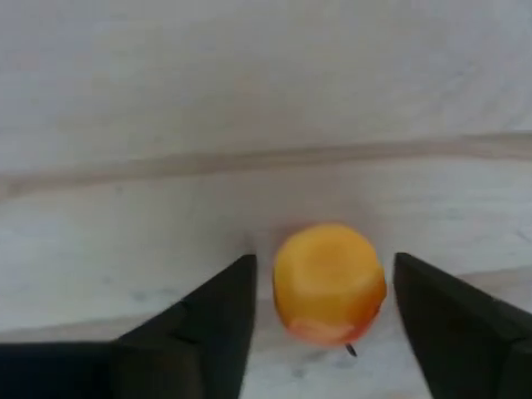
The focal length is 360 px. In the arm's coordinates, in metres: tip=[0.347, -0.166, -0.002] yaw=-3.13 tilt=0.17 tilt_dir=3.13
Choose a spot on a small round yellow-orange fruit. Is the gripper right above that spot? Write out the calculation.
Small round yellow-orange fruit: at (328, 284)
Going straight down, the gripper lands at: (323, 266)
Offset right in the image ≈ -0.004 m
Offset up in the image ≈ 0.008 m (measured in the arm's xy plane; from this camera angle, the point appears below the landing spot)
Image right, in the arm's axes = (cos(yaw), sin(yaw)) = (cos(-3.13), sin(-3.13)) = (-1.000, -0.012)
Image up, in the arm's axes = (-sin(yaw), cos(yaw)) = (0.012, -1.000)
Move = offset right × image right + offset up × image up = -0.004 × (-1.000, -0.012) + 0.008 × (0.012, -1.000) = (0.004, -0.008) m
Goal = tip + move = (0.347, -0.166) + (0.004, -0.008) = (0.351, -0.174) m
Length of the move = √(0.004² + (-0.008)²) = 0.009 m
Lined up (within 0.02 m)? 0.009 < 0.02, so yes
